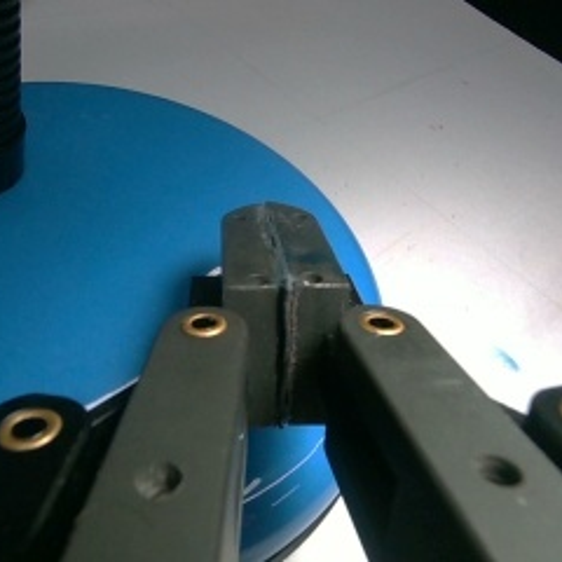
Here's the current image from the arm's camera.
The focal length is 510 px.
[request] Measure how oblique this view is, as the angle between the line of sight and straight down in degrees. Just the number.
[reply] 44
